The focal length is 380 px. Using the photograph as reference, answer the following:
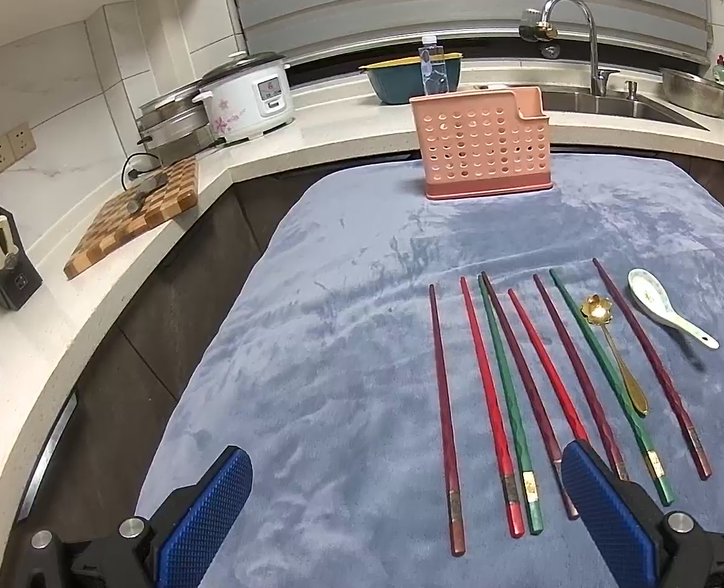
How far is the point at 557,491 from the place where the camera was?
18.2 cm

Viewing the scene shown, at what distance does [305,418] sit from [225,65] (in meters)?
0.970

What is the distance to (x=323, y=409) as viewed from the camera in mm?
271

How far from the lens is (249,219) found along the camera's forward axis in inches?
33.47

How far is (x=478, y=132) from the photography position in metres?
0.453

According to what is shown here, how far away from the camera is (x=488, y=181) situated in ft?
1.601

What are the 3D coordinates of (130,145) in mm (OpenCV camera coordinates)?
(-810, -529, 1065)

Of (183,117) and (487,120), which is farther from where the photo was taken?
(183,117)

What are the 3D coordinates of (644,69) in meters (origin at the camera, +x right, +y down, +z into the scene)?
(0.976, -0.867, 0.906)

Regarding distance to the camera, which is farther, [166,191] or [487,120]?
[166,191]

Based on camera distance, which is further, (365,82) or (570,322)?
(365,82)

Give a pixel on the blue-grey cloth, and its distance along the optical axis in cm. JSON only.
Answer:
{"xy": [310, 402], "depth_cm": 27.7}

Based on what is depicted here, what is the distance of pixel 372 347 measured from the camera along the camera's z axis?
0.309 m

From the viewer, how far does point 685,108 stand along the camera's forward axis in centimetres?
73.8

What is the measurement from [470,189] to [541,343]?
295 mm

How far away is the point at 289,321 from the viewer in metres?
0.366

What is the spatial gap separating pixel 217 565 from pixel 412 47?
54.17 inches

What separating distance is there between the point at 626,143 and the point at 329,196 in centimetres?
58.3
